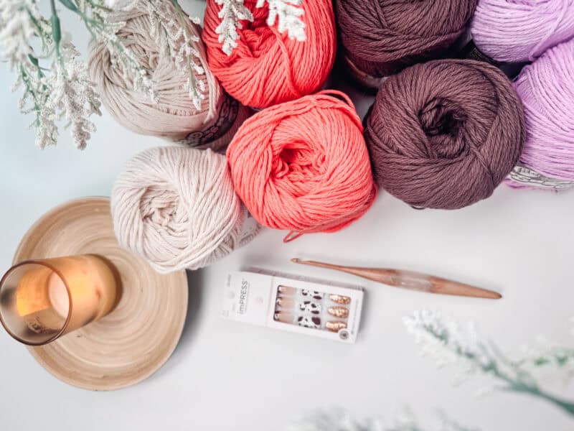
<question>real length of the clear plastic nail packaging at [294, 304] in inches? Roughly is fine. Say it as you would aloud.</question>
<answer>Four inches</answer>
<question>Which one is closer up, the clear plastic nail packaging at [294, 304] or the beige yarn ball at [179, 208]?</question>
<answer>The beige yarn ball</answer>
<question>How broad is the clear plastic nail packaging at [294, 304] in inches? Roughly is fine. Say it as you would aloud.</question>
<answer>Two inches</answer>
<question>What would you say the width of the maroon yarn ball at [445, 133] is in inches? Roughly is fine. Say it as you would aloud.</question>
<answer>Four inches</answer>
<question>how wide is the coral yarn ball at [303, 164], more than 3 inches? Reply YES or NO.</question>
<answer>YES</answer>
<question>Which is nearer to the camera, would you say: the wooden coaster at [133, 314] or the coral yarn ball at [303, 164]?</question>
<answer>The coral yarn ball</answer>
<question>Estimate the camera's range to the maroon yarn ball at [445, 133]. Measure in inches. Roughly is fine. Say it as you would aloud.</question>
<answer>Twenty-one inches</answer>
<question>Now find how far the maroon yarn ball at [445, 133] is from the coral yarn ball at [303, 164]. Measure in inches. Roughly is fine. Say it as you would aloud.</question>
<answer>Four inches</answer>
